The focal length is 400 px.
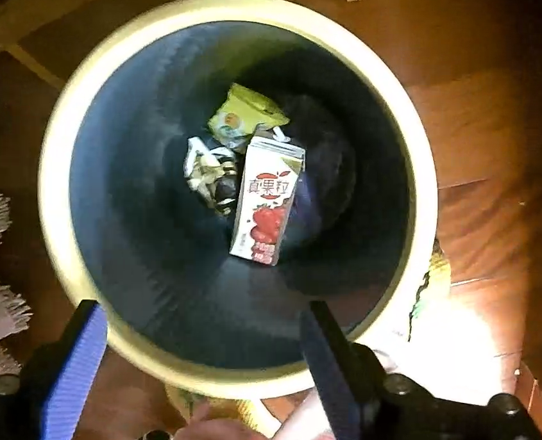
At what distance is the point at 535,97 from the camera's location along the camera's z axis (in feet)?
1.266

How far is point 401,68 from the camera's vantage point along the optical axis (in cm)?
41.1

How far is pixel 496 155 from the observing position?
0.411 metres

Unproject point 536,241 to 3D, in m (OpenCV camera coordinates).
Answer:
(0.339, 0.027, 0.418)

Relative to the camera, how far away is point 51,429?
6.5 centimetres

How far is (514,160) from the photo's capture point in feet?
1.338

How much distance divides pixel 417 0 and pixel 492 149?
19.3cm

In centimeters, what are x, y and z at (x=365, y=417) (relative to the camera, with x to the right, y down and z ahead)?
(2.1, 4.0, 7.3)

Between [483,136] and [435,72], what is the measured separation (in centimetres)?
9.3

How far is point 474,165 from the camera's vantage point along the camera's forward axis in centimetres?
41.9

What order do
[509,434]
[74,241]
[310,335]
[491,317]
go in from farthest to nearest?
1. [491,317]
2. [74,241]
3. [310,335]
4. [509,434]

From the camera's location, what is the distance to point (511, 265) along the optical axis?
0.434 metres

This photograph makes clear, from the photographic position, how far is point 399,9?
399mm

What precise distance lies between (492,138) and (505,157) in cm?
2.8

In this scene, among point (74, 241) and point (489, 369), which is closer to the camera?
point (74, 241)

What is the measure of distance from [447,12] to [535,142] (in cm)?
18.6

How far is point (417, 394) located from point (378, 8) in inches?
17.40

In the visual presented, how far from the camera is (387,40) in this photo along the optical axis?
1.339 ft

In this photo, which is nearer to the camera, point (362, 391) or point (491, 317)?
point (362, 391)

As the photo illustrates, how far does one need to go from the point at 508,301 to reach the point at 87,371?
1.670ft

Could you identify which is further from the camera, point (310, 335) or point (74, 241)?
point (74, 241)

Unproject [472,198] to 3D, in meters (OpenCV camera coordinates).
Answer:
(0.242, -0.024, 0.429)

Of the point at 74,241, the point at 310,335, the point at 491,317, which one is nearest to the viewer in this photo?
the point at 310,335
